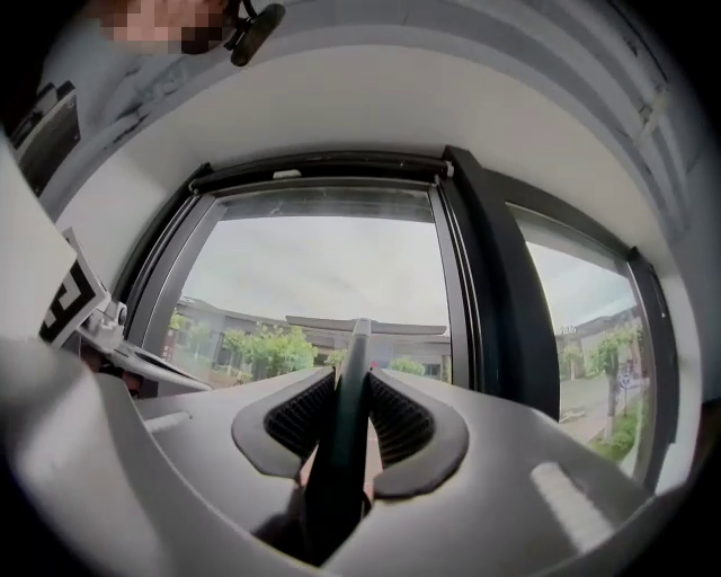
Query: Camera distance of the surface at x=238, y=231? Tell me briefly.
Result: About 43.8 centimeters from the camera.
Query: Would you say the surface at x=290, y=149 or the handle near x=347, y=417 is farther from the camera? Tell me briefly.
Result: The surface at x=290, y=149 is the more distant one.
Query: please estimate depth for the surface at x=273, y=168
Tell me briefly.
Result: About 37.4 centimeters.
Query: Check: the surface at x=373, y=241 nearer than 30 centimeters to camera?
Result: no
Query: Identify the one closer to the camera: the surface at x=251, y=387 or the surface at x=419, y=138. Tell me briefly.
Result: The surface at x=251, y=387 is the nearer one.
